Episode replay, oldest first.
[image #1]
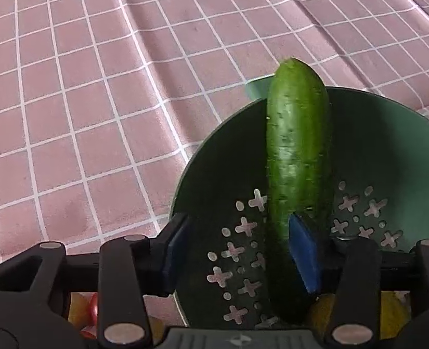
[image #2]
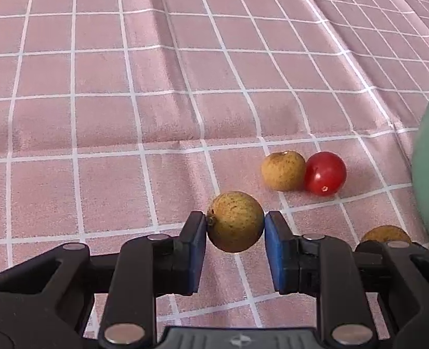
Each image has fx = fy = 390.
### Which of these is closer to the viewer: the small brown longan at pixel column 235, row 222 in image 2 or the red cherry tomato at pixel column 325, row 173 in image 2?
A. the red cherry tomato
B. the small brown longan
B

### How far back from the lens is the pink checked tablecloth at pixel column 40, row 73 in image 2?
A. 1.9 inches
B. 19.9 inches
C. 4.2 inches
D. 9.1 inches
D

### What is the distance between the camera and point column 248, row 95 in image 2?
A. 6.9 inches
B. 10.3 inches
B

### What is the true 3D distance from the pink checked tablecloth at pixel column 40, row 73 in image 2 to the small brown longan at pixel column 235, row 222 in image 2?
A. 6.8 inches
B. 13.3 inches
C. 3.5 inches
A

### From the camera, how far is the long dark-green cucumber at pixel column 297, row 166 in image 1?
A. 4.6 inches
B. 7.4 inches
B

